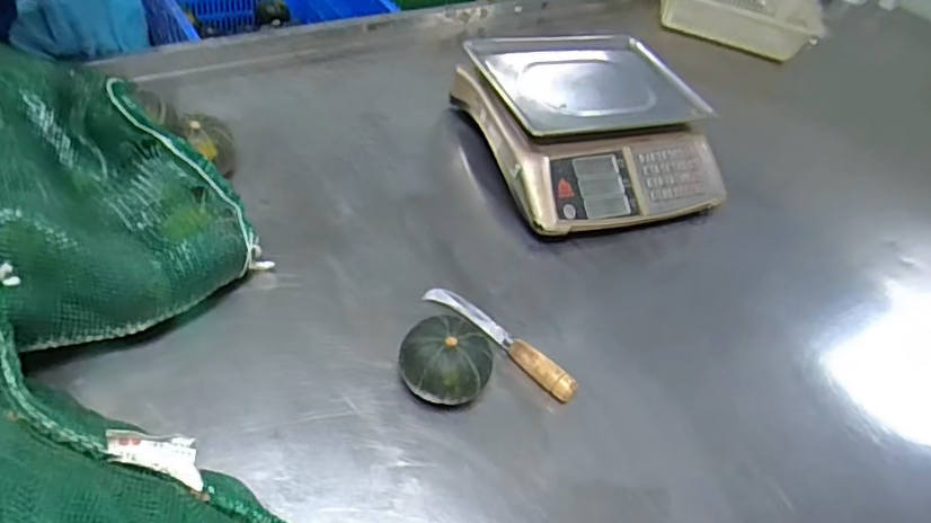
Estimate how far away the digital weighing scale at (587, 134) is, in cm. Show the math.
Opposite edges: (452, 104), (708, 104)
Physical size across the view ≈ 38.6 cm
Size in pixels = 708 − 452 = 256 px
Focal length ≈ 630 px
Distance = focal length × physical size / size in pixels = 630 × 38.6 / 256 = 95.0 cm
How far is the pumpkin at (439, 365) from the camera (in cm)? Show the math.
Opposite edges: (398, 360), (493, 360)
Physical size across the view ≈ 9.9 cm
Size in pixels = 493 − 398 = 95 px
Distance = focal length × physical size / size in pixels = 630 × 9.9 / 95 = 65.7 cm
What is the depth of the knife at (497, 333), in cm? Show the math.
Opposite edges: (431, 289), (574, 394)
Physical size across the view ≈ 20.0 cm
Size in pixels = √((574 − 431)² + (394 − 289)²) = 177 px
Distance = focal length × physical size / size in pixels = 630 × 20.0 / 177 = 71.2 cm
